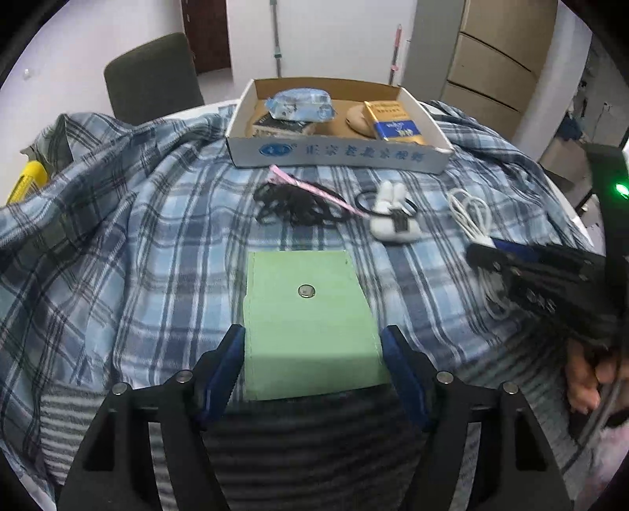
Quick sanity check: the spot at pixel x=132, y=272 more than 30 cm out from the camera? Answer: No.
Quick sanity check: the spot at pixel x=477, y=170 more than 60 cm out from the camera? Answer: No.
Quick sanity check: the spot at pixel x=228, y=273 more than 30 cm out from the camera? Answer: No.
